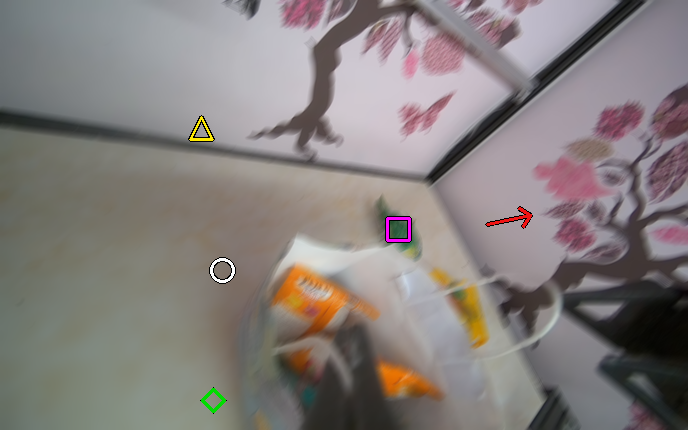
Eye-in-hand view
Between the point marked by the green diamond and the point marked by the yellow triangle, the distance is 454 millimetres.
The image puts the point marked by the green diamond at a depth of 317 millimetres.
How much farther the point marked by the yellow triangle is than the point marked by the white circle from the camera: 102 millimetres.
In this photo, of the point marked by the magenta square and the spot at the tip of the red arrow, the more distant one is the spot at the tip of the red arrow.
